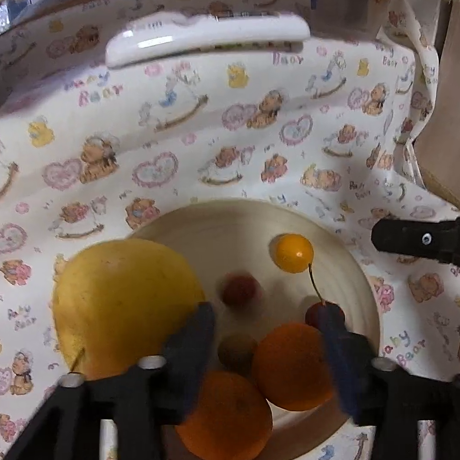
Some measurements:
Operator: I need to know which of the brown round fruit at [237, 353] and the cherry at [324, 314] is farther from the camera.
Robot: The more distant is the brown round fruit.
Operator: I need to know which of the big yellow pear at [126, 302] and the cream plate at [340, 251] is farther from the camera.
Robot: The more distant is the cream plate.
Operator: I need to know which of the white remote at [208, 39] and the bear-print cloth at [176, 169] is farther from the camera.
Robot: The more distant is the bear-print cloth.
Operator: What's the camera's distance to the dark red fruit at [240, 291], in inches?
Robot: Looks like 7.4in.
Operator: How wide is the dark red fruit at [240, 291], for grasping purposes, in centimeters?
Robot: Somewhere near 2.8cm.
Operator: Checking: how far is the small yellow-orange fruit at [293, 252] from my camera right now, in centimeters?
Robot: Somewhere near 19.5cm.
